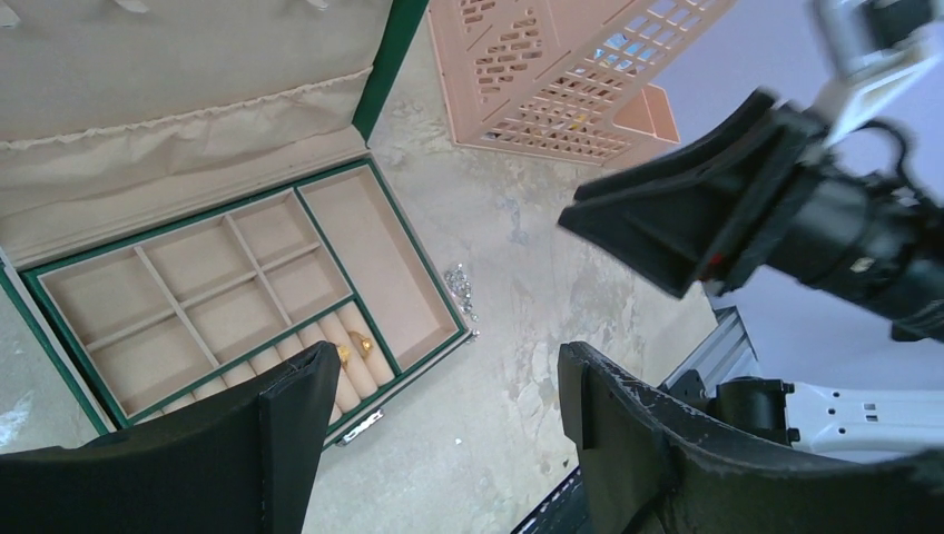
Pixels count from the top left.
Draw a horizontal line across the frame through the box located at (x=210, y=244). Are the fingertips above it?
No
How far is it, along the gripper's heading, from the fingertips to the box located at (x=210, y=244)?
Approximately 13.0 centimetres
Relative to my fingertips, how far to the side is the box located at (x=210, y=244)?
Left 15.8 centimetres
